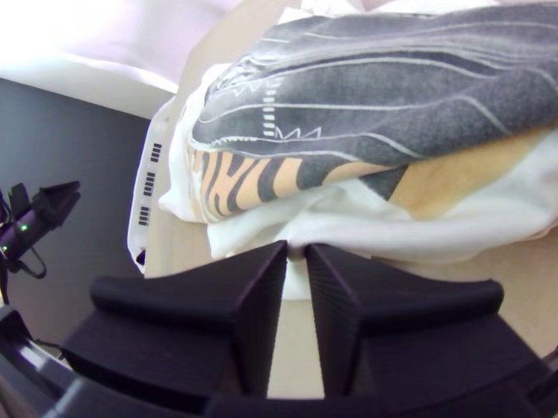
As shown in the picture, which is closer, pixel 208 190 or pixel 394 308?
pixel 394 308

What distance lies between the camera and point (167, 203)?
456mm

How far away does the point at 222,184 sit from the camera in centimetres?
17.7

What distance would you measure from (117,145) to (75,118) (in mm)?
342

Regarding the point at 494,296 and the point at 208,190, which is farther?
the point at 208,190

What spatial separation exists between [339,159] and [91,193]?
1633mm

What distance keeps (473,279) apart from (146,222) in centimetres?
113.8

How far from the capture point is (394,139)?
0.320 ft

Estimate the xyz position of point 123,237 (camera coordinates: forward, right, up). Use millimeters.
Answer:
(1405, -935, -194)

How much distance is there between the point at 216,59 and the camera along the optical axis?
45.8 centimetres

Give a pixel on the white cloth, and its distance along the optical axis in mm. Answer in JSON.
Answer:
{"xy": [421, 232], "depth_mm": 93}

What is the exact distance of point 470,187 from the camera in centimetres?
8.3

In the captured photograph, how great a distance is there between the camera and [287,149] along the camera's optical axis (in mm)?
138

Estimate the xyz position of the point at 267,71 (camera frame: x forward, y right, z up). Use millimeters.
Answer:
(161, -9, 91)

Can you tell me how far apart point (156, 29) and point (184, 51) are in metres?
0.144

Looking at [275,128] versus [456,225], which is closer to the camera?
[456,225]

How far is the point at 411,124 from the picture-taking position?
9.3cm

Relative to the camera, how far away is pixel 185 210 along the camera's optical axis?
407 mm
